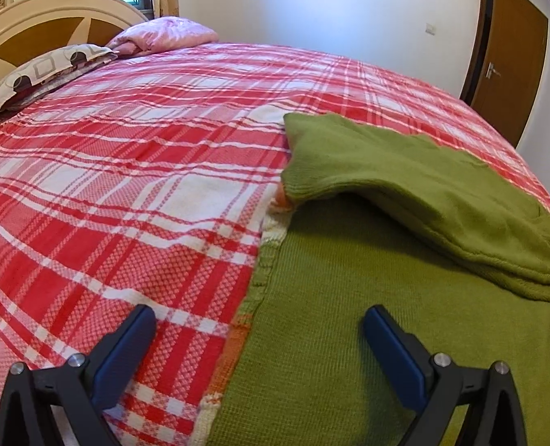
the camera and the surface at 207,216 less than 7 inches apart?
yes
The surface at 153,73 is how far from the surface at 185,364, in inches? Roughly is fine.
24
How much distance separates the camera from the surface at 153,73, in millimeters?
469
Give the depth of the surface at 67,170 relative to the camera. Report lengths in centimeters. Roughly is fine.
18
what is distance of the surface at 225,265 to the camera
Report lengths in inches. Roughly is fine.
5
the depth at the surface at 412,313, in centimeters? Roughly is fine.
11
